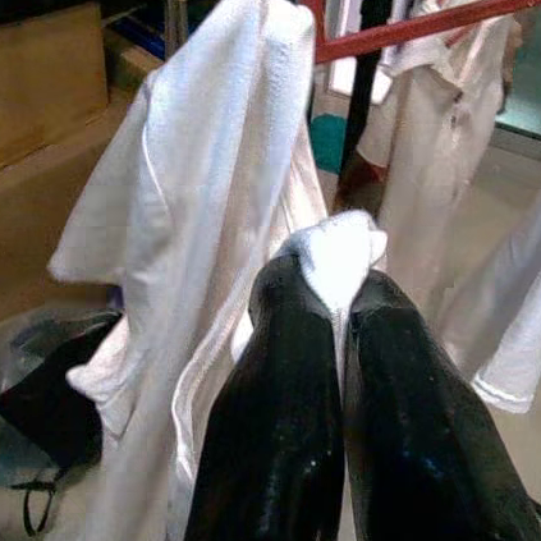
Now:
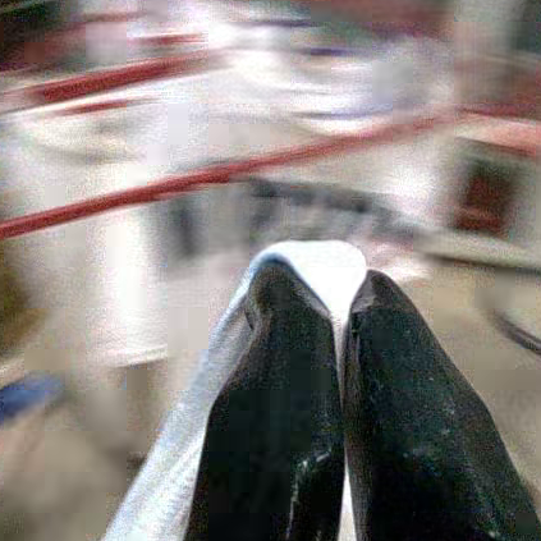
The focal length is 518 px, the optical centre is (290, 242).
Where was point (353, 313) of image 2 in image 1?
on the gripper
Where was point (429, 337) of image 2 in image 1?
on the gripper
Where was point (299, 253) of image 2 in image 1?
moved
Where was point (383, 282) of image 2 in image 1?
on the gripper
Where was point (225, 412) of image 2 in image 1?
on the gripper
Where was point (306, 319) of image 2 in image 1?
on the gripper
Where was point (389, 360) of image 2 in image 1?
on the gripper
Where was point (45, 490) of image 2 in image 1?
hidden
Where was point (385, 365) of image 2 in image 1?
on the gripper
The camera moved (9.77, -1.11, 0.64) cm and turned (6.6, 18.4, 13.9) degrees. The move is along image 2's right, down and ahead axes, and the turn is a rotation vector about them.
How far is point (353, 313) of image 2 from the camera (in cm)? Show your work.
Same point in image 1: it moves with the camera, so can't triangulate
Estimated depth ≈ 7.8 cm
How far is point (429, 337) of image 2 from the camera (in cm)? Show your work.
Same point in image 1: it moves with the camera, so can't triangulate
Estimated depth ≈ 7.7 cm
